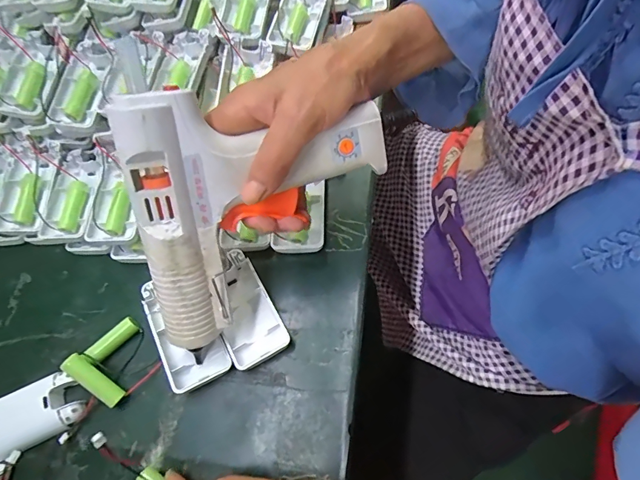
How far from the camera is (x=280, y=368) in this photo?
0.31m

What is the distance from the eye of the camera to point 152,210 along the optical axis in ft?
0.81

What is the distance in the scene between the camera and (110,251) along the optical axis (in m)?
0.36

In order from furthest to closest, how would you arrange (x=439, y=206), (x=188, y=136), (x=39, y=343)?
(x=439, y=206)
(x=39, y=343)
(x=188, y=136)

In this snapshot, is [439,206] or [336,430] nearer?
[336,430]

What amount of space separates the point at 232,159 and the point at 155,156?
4.4cm

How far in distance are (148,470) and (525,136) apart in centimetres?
33.7

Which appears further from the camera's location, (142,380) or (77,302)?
(77,302)

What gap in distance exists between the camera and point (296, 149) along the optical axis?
238 millimetres

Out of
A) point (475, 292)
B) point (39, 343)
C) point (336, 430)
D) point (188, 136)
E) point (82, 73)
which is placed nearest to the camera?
point (188, 136)

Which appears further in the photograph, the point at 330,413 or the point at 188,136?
the point at 330,413

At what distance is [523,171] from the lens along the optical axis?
284 millimetres

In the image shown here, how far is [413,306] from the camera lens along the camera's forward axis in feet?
1.78

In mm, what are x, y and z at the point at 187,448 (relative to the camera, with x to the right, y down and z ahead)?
(-96, 151, 291)

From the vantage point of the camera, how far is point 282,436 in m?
0.29

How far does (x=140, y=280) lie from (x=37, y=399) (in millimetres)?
113

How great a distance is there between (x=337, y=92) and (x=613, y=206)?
152mm

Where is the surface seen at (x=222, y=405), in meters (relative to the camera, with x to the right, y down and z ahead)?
(-0.073, 0.124, 0.301)

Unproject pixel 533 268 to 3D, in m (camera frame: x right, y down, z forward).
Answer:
(0.132, 0.017, 0.248)

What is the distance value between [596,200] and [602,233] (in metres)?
0.02

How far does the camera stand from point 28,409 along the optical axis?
30.1cm

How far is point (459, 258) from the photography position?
480 millimetres

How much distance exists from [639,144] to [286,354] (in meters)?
0.25
